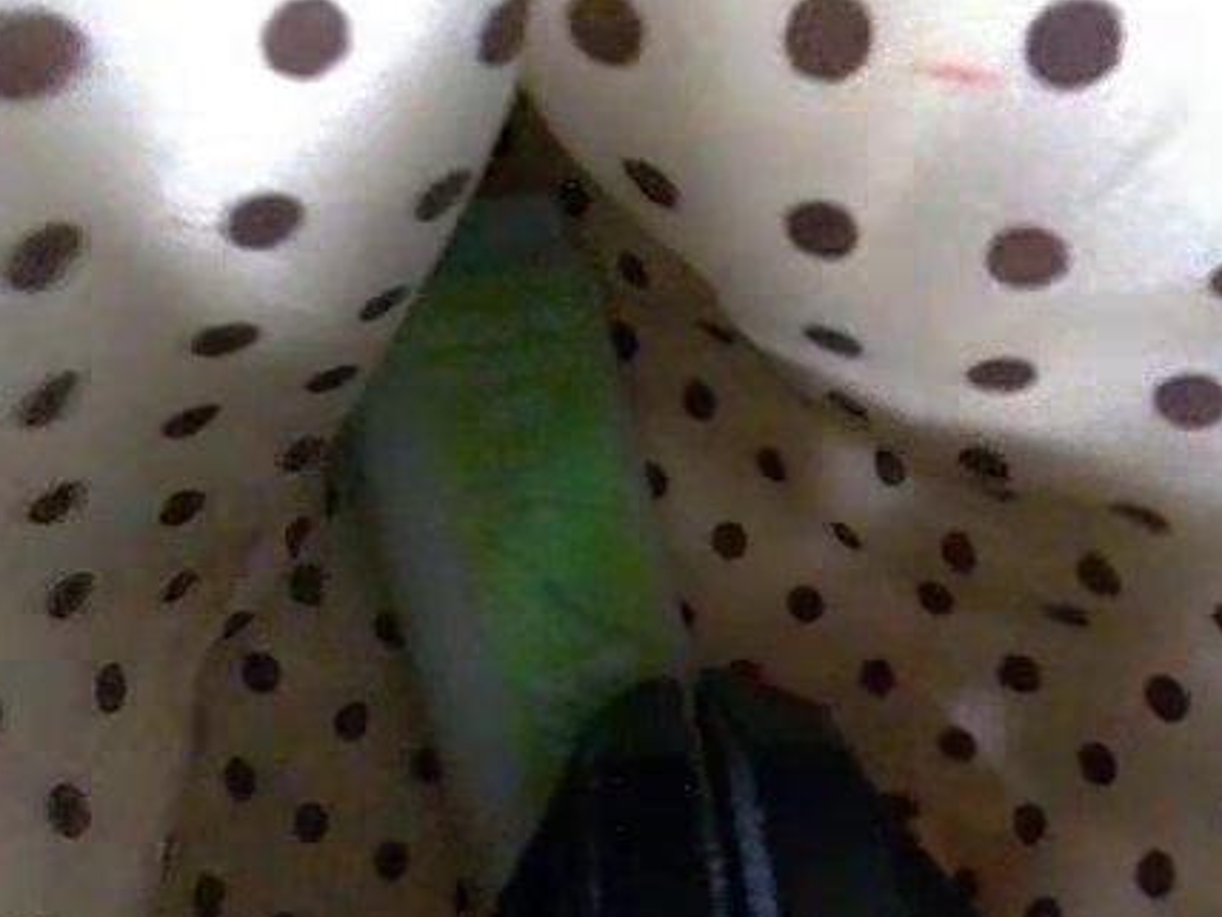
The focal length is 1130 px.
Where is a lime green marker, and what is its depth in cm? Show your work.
Position in the image: (512, 529)
Edges: (383, 576), (646, 502)
Size in pixels = sqrt((646 - 383)**2 + (576 - 502)**2) = 273 px
Real size ~ 2.4 cm
Distance from the camera = focal length * real size / size in pixels = 1130 * 2.4 / 273 = 9.9 cm
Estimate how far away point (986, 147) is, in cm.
6.3
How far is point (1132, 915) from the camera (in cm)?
9.2
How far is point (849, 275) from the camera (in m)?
0.075
